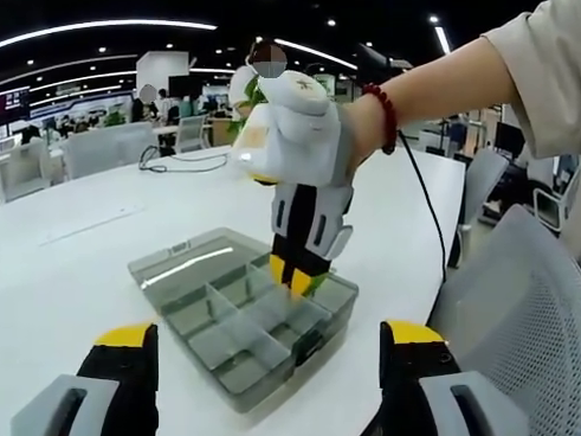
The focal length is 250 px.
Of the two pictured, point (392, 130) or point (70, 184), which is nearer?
point (392, 130)

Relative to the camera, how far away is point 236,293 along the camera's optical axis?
0.886ft

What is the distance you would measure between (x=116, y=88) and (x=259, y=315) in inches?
267.83

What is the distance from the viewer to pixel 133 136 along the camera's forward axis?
1.000 m

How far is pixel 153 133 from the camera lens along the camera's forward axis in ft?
3.533

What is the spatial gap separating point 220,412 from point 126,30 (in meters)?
5.587

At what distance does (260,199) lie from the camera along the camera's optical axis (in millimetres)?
585

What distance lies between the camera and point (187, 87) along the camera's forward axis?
330.5cm

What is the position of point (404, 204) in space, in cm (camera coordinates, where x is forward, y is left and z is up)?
(60.3, -29.7, 3.5)

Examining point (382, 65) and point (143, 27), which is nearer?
point (382, 65)

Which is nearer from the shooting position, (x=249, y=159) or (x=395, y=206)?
(x=249, y=159)

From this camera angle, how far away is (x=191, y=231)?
0.428 metres

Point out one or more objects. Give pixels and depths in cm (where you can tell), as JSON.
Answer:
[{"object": "box", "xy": [237, 380], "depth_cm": 18.3}, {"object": "mesh chair", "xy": [543, 325]}]

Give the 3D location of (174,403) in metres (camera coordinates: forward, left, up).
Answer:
(0.150, 0.093, -0.157)

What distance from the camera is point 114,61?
3.908 meters

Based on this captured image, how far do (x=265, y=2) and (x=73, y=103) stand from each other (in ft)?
16.313

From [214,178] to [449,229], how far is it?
66.3cm

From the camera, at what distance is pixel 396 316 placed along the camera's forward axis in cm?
26.2
